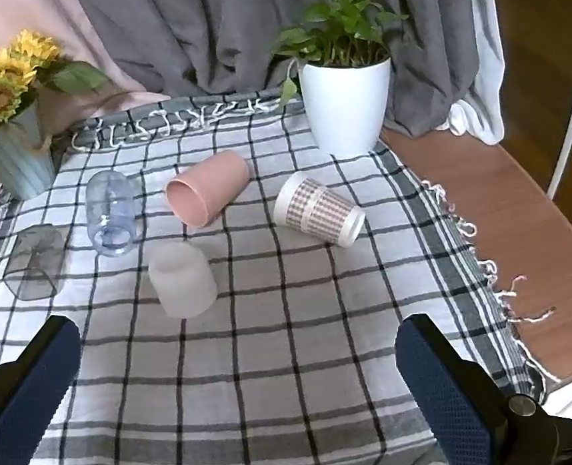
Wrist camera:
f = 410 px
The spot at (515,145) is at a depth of 23.3 in.
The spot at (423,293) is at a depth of 17.1 in.
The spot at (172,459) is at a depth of 12.6 in.
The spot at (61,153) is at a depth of 27.5 in.
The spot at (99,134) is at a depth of 27.9 in.
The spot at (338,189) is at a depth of 22.6 in.
